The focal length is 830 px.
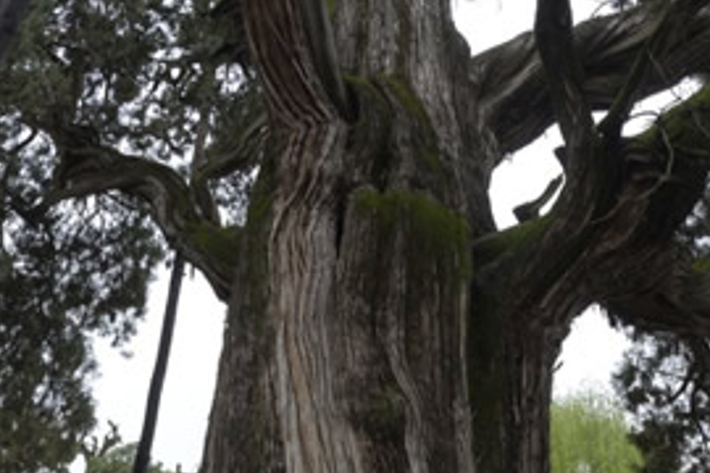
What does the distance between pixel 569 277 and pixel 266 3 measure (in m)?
1.42

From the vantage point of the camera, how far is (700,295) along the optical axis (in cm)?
384

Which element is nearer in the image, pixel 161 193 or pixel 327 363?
pixel 327 363

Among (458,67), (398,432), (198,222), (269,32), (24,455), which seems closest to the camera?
(398,432)

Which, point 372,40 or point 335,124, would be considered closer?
point 335,124

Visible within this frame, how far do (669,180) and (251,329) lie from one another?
1448 mm

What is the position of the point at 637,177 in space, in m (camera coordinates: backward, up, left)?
(-2.85, 0.21, -0.96)

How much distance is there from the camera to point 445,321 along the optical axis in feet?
8.97

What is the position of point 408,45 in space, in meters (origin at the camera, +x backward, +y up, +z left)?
(-4.20, 0.98, -0.27)

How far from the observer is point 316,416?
234 centimetres

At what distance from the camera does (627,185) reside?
2864 millimetres

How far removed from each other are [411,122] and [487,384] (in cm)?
109

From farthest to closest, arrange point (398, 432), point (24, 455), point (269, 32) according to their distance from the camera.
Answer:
point (24, 455)
point (269, 32)
point (398, 432)

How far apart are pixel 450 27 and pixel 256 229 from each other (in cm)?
218

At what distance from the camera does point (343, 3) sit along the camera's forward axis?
14.8ft

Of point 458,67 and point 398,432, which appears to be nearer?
point 398,432

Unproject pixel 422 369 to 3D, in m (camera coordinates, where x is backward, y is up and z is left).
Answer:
(-2.59, -0.40, -0.20)

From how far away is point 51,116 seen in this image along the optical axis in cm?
411

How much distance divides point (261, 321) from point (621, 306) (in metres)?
1.95

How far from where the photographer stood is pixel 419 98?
379cm

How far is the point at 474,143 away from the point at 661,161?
1.32 m

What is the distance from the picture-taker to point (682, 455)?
5825mm

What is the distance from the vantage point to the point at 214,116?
6.13 m
